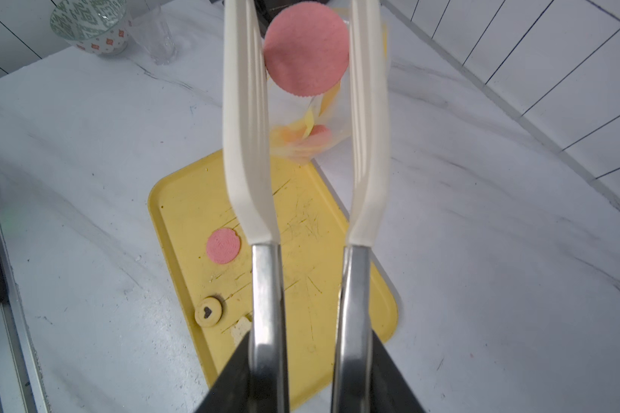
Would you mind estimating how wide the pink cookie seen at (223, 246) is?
around 4.4 cm
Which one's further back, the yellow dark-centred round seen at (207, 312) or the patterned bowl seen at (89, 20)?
the patterned bowl
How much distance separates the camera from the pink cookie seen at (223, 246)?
around 32.4 cm
